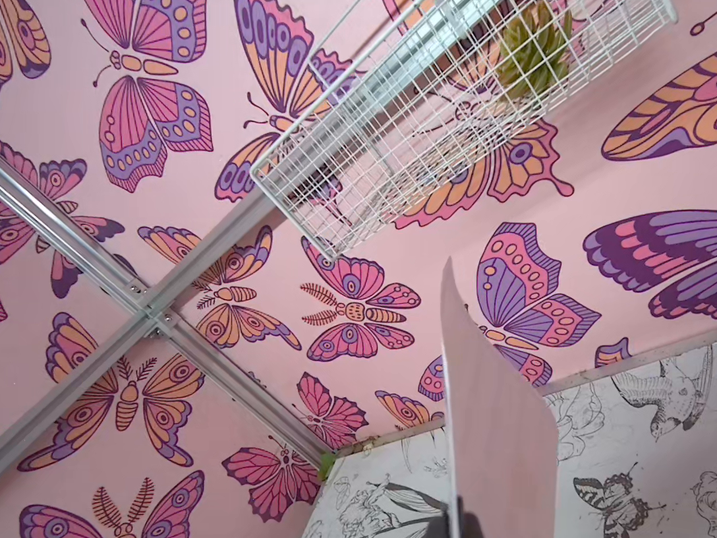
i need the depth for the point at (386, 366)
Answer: Approx. 68.9cm
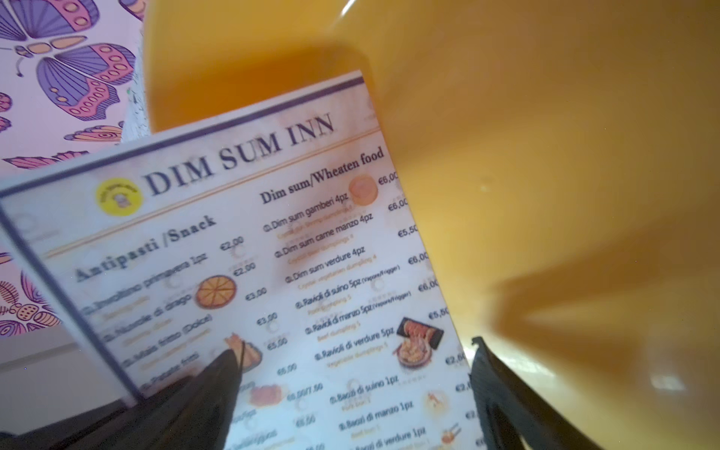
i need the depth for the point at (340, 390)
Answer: Approx. 11.3cm
